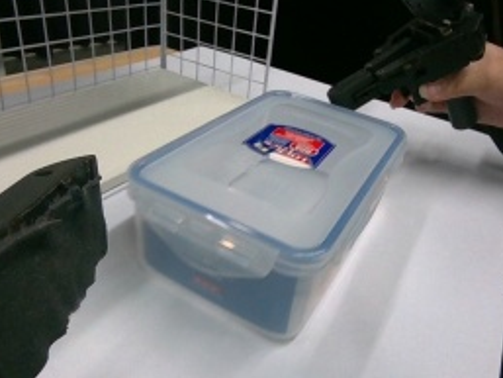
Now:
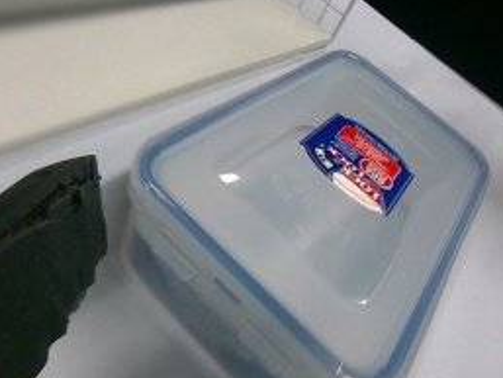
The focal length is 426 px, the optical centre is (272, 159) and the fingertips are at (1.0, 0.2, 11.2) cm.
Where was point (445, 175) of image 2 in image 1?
[364, 142]
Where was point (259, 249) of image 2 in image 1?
[220, 199]
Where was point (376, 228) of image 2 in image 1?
[308, 176]
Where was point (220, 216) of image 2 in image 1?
[190, 188]
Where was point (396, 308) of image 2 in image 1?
[330, 213]
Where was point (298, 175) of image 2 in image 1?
[243, 159]
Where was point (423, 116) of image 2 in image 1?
[340, 113]
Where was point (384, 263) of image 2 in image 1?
[316, 195]
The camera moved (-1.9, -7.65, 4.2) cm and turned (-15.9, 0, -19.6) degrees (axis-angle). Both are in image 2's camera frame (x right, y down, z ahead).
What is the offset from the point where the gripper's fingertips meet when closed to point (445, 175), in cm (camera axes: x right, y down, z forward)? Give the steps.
Same point in image 1: (364, 142)
Lens distortion: small
With the camera's turn undone = (364, 142) rotated by (15.9, 0, 19.6) degrees = (389, 56)
Parallax in y = 56 - 175 = -119 px
Pixels from centre = 56 - 159 = -103 px
Depth = (focal length * move down - pixels from centre * move ahead) / parallax = (426 * (-7.65) - (-103) * 4.2) / (-119) = (-3258.9 - (-432.6)) / (-119) = -2826.3 / (-119) = 23.8 cm
Right of the camera = (x - centre x) * depth / focal length = (445 - 272) * 23.8 / 426 = 9.7 cm
Down from the camera = (y - centre y) * depth / focal length = (175 - 159) * 23.8 / 426 = 0.9 cm
Offset = (right, down, depth) - fingertips = (9.7, 0.9, 23.8) - (1.0, 0.2, 11.2) = (8.7, 0.7, 12.6) cm
Is that point where the fingertips would close? no
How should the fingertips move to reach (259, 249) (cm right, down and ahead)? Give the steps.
Same point in image 1: (220, 199)
Lens distortion: small
With the camera's turn undone = (220, 199) rotated by (15.9, 0, 19.6) degrees = (229, 62)
Parallax in y = 62 - 249 = -187 px
Pixels from centre = 62 - 159 = -97 px
Depth = (focal length * move down - pixels from centre * move ahead) / parallax = (426 * (-7.65) - (-97) * 4.2) / (-187) = (-3258.9 - (-407.4)) / (-187) = -2851.5 / (-187) = 15.2 cm
Right of the camera = (x - centre x) * depth / focal length = (259 - 272) * 15.2 / 426 = -0.5 cm
Down from the camera = (y - centre y) * depth / focal length = (249 - 159) * 15.2 / 426 = 3.2 cm
Offset = (right, down, depth) - fingertips = (-0.5, 3.2, 15.2) - (1.0, 0.2, 11.2) = (-1.5, 3.0, 4.0) cm
Is that point where the fingertips would close? no
